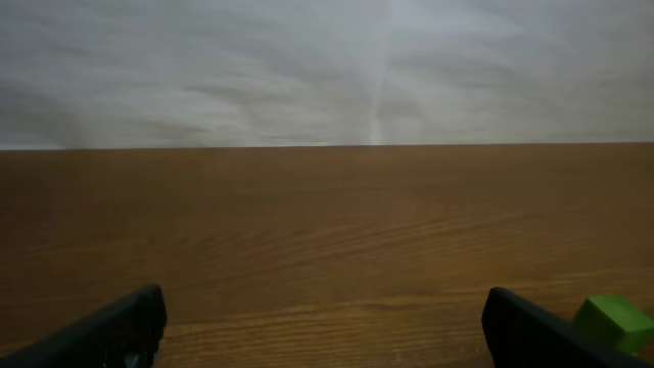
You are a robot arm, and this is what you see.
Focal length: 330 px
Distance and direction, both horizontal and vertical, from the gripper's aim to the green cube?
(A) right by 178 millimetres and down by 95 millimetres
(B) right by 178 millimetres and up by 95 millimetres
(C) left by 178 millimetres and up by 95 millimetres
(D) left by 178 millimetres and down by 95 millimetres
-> (A) right by 178 millimetres and down by 95 millimetres
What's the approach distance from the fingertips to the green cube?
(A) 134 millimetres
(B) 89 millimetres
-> (B) 89 millimetres
